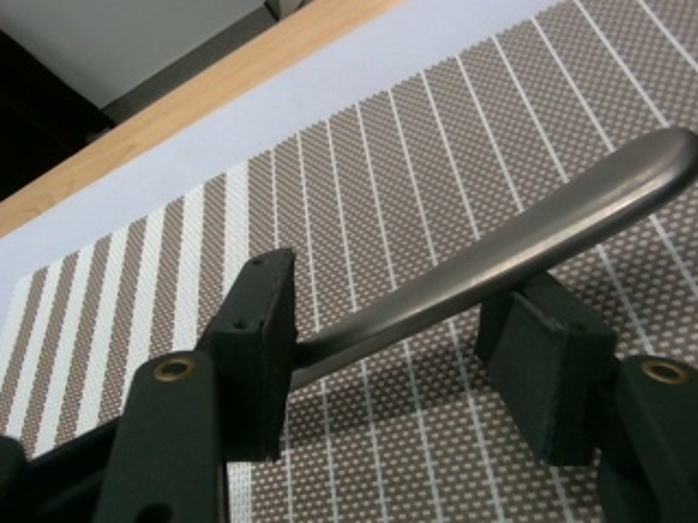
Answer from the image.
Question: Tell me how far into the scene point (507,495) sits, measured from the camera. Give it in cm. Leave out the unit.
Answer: 9.9

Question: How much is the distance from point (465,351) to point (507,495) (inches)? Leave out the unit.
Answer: 1.3

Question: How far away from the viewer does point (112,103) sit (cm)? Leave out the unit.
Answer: 175.5

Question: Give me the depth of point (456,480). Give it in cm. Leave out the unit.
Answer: 10.5

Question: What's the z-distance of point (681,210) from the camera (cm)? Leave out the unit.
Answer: 10.8

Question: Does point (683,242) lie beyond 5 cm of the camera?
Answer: yes

